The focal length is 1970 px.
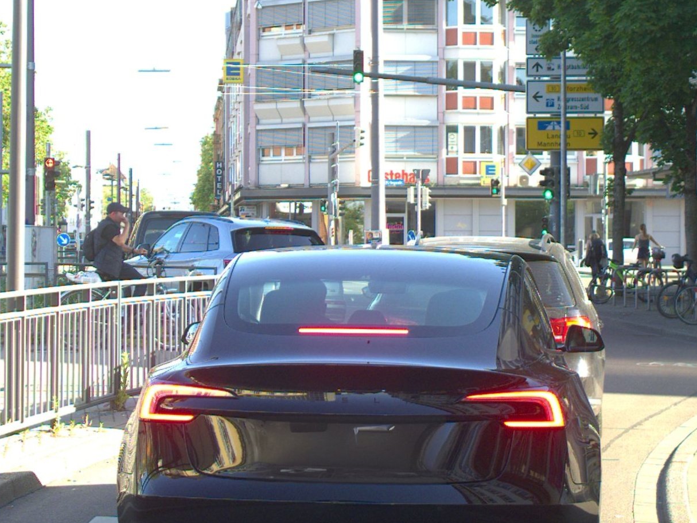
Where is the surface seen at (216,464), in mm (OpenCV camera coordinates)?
(-466, 713, 6930)

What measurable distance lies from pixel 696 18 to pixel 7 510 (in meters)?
19.6

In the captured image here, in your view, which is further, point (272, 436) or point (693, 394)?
point (693, 394)

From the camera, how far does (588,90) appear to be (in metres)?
49.1

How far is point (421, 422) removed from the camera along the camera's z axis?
6.86 meters

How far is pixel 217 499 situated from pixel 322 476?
0.41 m

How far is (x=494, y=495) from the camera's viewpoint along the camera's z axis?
688 cm

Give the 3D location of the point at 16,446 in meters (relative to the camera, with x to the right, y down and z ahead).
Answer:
(-2.09, 1.16, 12.32)

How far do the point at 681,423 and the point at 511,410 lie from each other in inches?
350

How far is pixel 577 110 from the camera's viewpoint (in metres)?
49.2

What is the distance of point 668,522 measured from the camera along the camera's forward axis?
10461mm

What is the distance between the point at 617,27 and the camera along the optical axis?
3020 centimetres

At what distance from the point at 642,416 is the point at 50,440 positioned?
214 inches

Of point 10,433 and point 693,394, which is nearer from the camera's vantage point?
point 10,433

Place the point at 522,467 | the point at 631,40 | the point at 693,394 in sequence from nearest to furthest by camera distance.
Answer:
the point at 522,467
the point at 693,394
the point at 631,40

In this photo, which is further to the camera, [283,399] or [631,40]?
[631,40]

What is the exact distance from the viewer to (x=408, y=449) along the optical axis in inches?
271

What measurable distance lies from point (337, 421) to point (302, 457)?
0.18m

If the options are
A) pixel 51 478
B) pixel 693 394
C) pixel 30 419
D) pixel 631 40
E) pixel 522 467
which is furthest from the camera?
pixel 631 40

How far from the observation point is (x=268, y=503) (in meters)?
6.92

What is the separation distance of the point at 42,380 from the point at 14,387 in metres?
0.43

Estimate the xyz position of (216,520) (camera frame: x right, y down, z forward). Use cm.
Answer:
(-47, 91, 697)

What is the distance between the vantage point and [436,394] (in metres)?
6.89
